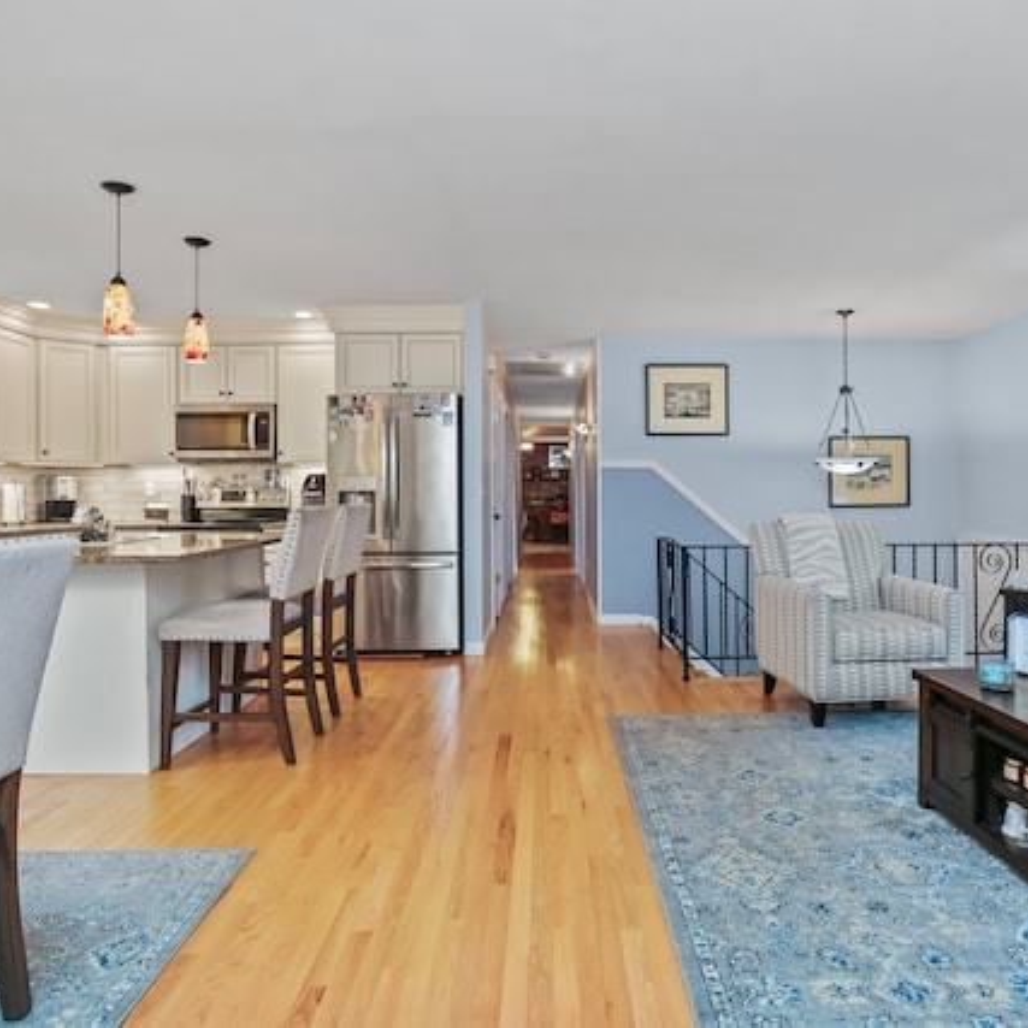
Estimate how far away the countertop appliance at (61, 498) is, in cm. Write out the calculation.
Endpoints: (58, 473), (58, 522)
Physical size ~ 37.7 cm
Size in the image = 522 - 473 = 49 px
Focal length ~ 790 px
Depth = focal length * physical size / size in the image = 790 * 37.7 / 49 = 607.8 cm
